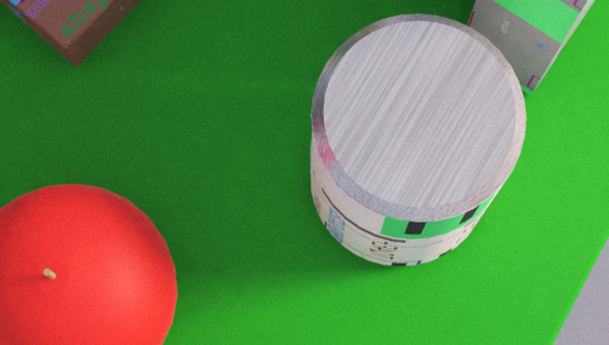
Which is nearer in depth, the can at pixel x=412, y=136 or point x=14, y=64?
the can at pixel x=412, y=136

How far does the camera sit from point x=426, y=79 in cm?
46.9 cm

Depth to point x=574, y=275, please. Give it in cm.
56.5 cm

